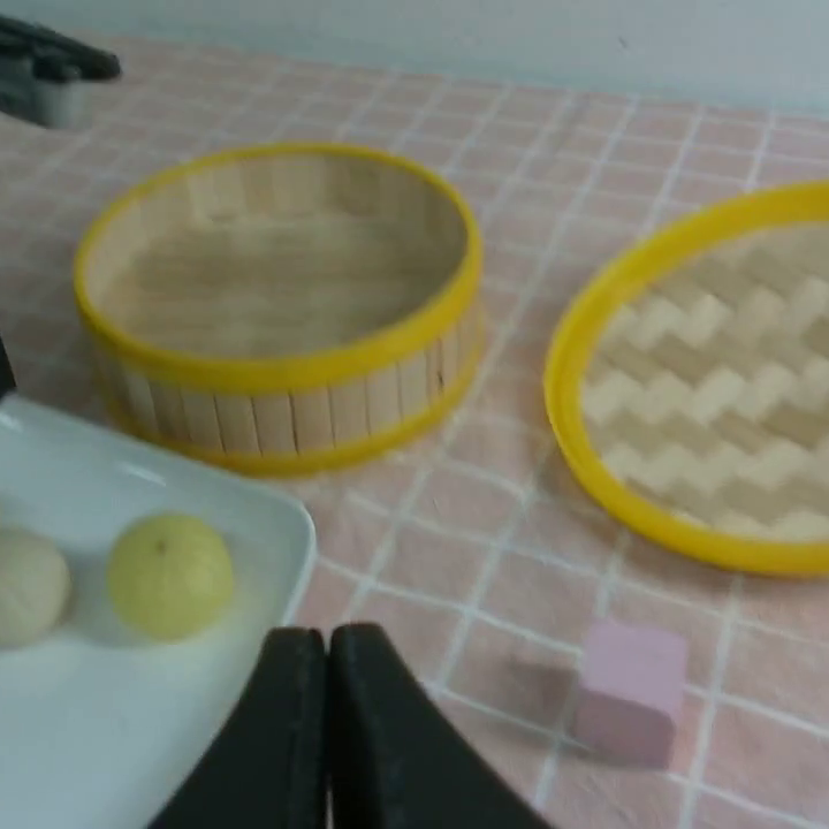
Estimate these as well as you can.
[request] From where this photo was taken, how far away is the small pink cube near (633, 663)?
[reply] 38.5 centimetres
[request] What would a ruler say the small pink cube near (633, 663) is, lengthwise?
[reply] 5.0 centimetres
